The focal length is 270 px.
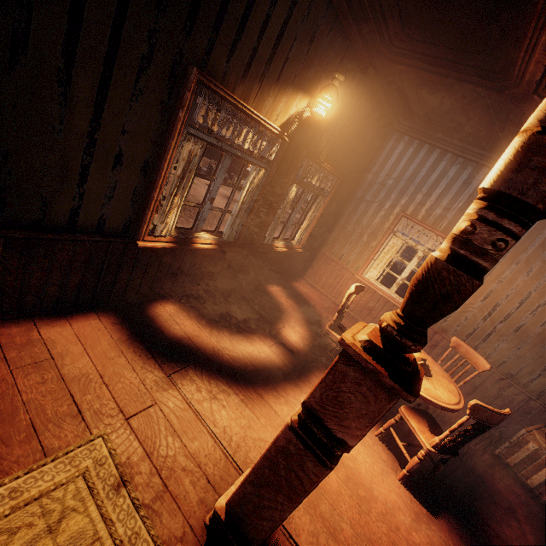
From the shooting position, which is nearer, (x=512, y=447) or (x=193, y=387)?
(x=193, y=387)

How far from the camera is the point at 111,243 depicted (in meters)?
2.58

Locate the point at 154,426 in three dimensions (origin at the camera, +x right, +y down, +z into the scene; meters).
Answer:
(-0.93, 1.21, 2.15)

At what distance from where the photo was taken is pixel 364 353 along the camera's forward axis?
1.18 metres

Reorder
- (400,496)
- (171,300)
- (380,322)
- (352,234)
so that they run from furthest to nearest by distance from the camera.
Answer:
(352,234), (171,300), (400,496), (380,322)

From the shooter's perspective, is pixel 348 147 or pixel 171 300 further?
pixel 348 147

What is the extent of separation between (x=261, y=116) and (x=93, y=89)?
1.59m

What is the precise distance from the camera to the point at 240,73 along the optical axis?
2555 mm

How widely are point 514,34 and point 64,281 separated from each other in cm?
446

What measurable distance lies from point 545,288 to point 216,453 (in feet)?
18.5

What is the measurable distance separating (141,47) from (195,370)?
2.74 m

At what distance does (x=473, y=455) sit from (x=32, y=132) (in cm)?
603

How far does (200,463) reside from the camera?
6.82 feet

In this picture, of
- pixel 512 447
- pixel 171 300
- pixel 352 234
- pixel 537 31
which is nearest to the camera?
pixel 537 31

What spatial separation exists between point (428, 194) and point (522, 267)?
2.01 metres

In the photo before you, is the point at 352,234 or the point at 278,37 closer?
the point at 278,37

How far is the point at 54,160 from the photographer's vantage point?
1936mm

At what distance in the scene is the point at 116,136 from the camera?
2.13 meters

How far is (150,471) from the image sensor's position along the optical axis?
1886 millimetres

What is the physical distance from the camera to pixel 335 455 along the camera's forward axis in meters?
1.33

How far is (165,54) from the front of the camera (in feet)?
6.70

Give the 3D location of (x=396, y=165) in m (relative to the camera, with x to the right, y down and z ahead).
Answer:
(2.56, -2.24, 5.68)

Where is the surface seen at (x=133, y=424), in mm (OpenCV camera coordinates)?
(-1067, 1158, 2088)
